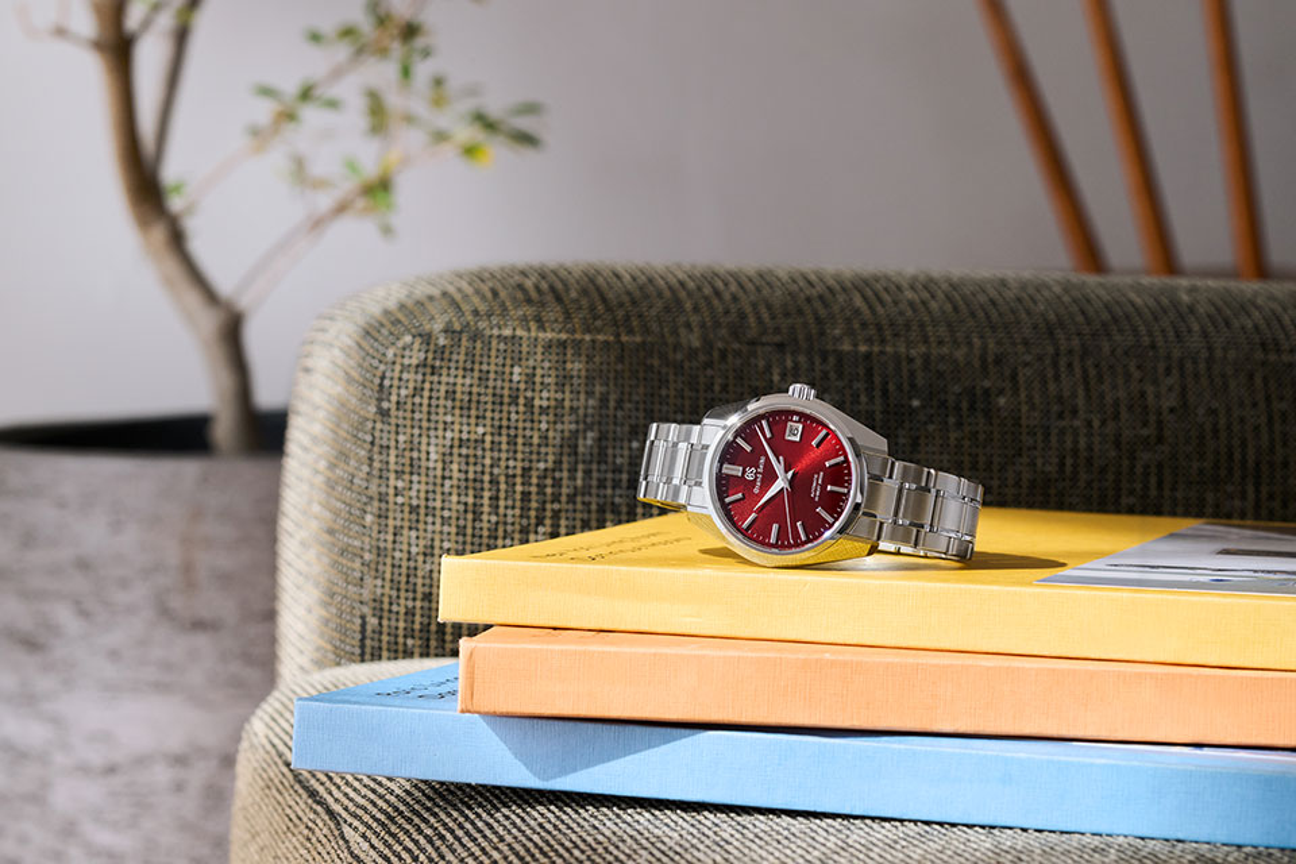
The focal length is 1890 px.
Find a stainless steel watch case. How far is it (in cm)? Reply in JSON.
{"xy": [859, 477], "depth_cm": 41.9}
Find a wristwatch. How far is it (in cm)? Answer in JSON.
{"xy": [803, 483], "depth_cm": 42.0}
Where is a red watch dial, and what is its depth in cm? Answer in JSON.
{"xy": [783, 479], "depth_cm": 42.2}
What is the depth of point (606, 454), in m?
0.522
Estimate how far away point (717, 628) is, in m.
0.375
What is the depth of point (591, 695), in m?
0.367
